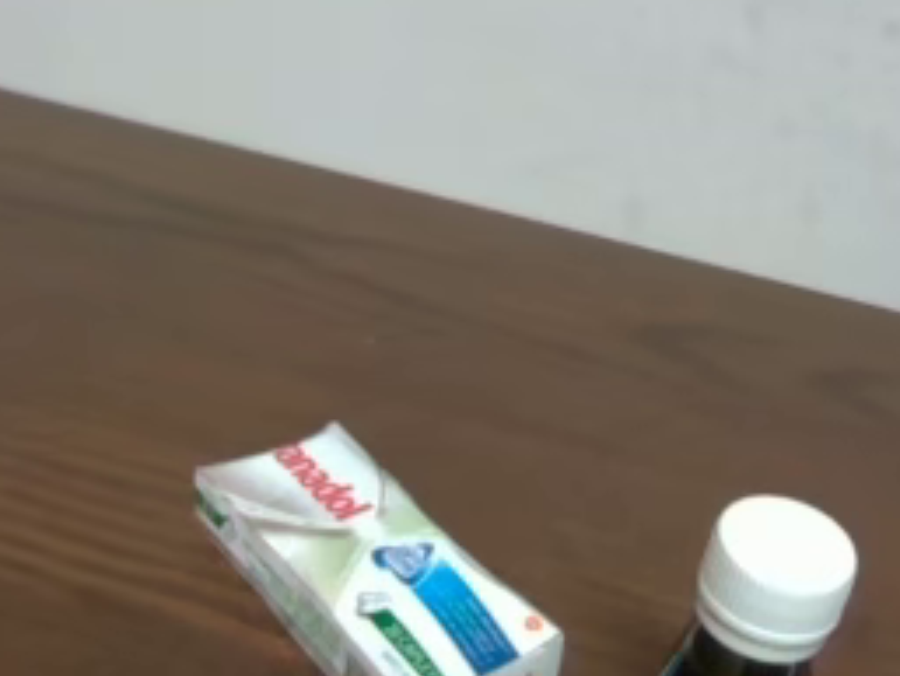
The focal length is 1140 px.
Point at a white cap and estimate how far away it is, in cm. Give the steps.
Pixel: (782, 551)
Edges: (749, 657), (801, 501)
Size in the image = √((801 - 749)² + (657 - 501)²) = 164 px
Actual size ≈ 3.4 cm
Depth = focal length × actual size / size in the image = 1140 × 3.4 / 164 = 23.6 cm
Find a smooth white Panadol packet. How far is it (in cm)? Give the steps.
Pixel: (425, 639)
Edges: (300, 644), (436, 529)
Size in the image = √((436 - 300)² + (644 - 529)²) = 178 px
Actual size ≈ 4.9 cm
Depth = focal length × actual size / size in the image = 1140 × 4.9 / 178 = 31.4 cm
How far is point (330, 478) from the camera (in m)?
0.346
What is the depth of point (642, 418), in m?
0.469
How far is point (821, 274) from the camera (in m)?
0.607
